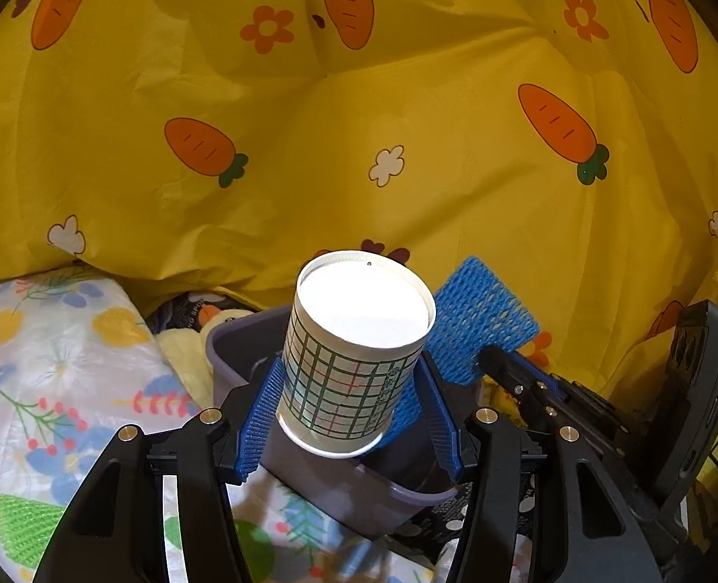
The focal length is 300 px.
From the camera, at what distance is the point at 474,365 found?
0.18 metres

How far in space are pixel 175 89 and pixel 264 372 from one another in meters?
0.44

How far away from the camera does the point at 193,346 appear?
0.38m

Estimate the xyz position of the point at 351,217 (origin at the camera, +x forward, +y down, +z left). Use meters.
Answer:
(0.458, -0.116, 0.011)

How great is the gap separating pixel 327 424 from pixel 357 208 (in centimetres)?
38.7

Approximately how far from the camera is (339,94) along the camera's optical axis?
431 millimetres

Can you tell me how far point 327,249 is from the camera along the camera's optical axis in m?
0.48

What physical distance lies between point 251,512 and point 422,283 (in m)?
0.21

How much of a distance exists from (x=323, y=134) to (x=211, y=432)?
19.78 inches

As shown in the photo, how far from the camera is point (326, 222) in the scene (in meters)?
0.48

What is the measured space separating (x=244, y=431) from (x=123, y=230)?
422 millimetres

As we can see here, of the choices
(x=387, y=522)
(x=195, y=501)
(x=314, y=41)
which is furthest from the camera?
(x=314, y=41)

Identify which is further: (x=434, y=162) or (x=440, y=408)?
(x=434, y=162)

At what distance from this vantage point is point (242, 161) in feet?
1.46

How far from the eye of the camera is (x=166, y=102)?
0.30 meters

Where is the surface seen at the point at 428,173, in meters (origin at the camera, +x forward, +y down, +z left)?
(0.396, -0.169, -0.100)

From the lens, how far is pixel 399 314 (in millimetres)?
101

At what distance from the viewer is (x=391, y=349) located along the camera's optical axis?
0.291ft

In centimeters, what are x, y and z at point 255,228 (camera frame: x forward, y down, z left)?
(52.9, -11.9, 19.6)

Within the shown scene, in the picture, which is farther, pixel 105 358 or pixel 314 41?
pixel 314 41

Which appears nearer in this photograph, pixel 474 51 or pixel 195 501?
pixel 195 501

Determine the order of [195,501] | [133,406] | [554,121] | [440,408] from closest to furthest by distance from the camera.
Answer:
[195,501] < [440,408] < [133,406] < [554,121]

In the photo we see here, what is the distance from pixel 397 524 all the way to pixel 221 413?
7.20 inches
